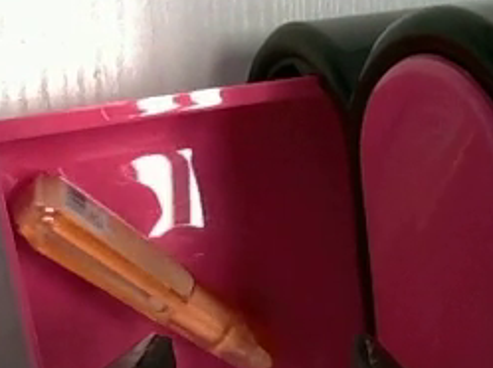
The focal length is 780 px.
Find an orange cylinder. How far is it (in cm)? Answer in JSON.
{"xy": [133, 270], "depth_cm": 19.8}
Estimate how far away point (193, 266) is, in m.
0.222
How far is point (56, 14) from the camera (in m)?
0.206
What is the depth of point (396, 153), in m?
0.164
